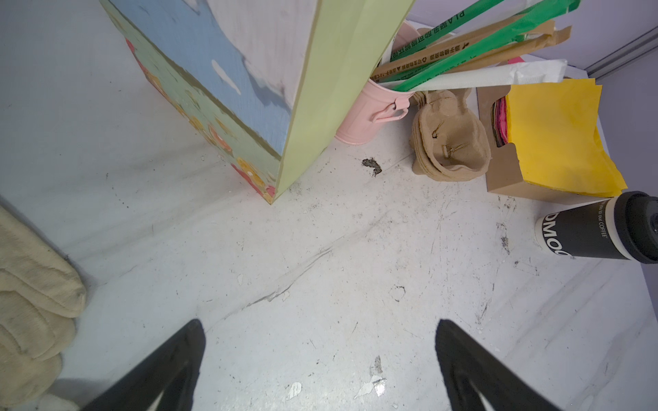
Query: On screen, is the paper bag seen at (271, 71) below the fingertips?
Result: No.
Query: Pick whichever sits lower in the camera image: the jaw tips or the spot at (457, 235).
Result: The jaw tips are lower in the camera image.
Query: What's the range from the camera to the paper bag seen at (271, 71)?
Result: Close to 96 mm.
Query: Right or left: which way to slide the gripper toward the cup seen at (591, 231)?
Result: For the cup seen at (591, 231), it's right.
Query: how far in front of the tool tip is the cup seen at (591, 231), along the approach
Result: Around 208 mm forward.
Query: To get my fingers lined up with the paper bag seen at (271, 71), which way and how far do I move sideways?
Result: Probably 20 mm to the left.
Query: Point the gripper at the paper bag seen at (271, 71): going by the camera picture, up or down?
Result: The gripper should go up.
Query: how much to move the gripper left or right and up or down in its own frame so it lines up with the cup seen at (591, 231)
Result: Move the gripper 383 mm to the right and 93 mm down.
